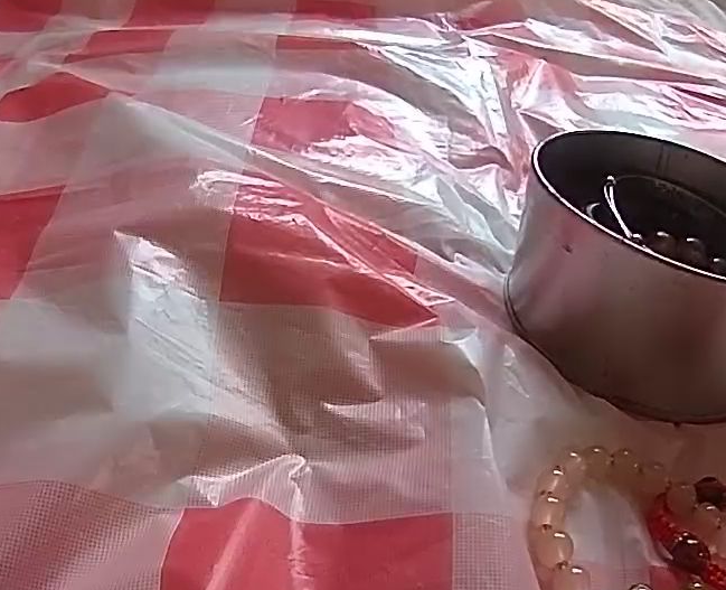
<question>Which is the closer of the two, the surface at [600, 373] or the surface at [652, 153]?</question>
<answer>Going with the surface at [600, 373].</answer>
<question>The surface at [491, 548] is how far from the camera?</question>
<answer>I'd estimate 12.9 cm.</answer>
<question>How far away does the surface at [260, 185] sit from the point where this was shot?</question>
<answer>The depth is 20.6 cm.</answer>
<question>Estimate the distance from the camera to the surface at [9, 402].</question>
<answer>Somewhere near 14.0 cm.</answer>
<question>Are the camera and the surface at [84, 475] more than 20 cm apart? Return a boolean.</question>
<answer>False</answer>
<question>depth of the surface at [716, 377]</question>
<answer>Maybe 17.8 cm.</answer>
